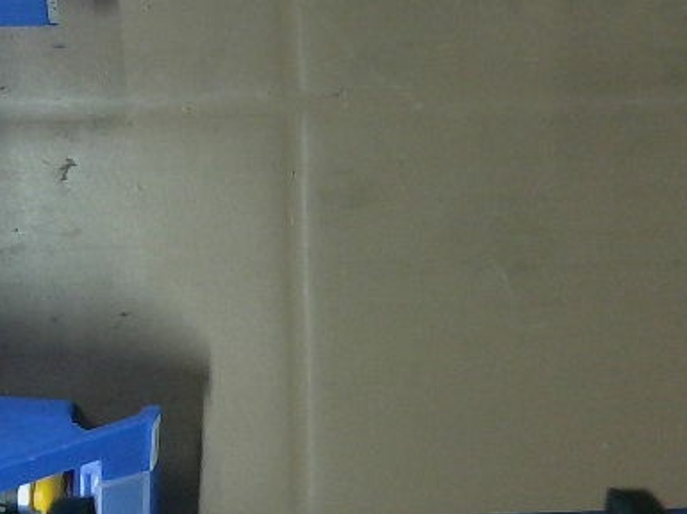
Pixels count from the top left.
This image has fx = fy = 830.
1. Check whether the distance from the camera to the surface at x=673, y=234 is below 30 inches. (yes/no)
Yes
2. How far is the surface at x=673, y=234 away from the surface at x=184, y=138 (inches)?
About 10.2 inches
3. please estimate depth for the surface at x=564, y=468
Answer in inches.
About 18.6 inches
